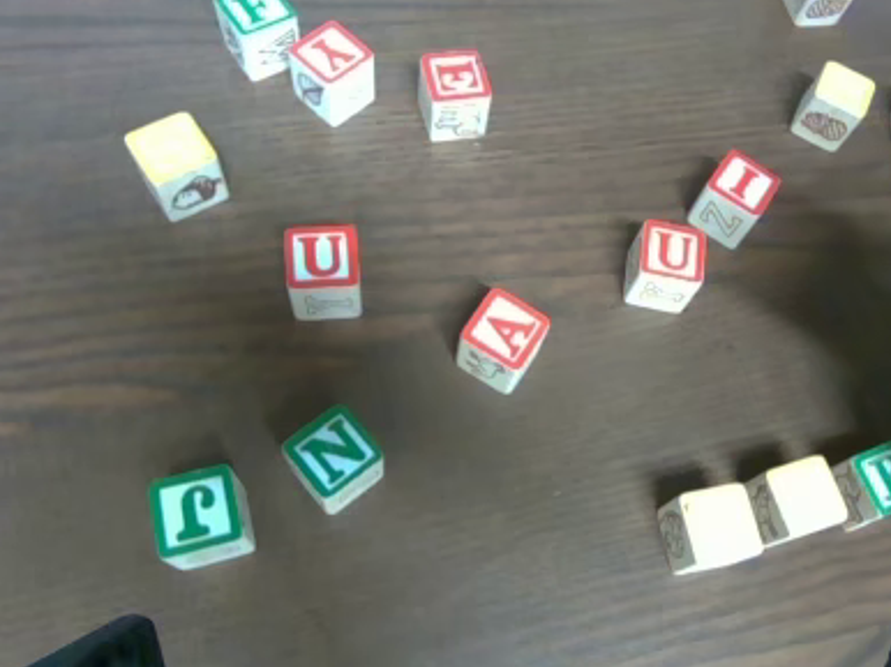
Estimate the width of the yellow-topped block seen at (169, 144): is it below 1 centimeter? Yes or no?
no
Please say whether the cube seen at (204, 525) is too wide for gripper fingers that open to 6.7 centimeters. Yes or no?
no
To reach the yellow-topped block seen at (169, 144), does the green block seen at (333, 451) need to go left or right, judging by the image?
left
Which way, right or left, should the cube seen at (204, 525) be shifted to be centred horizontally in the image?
right
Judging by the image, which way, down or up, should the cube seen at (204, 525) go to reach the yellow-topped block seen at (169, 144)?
up
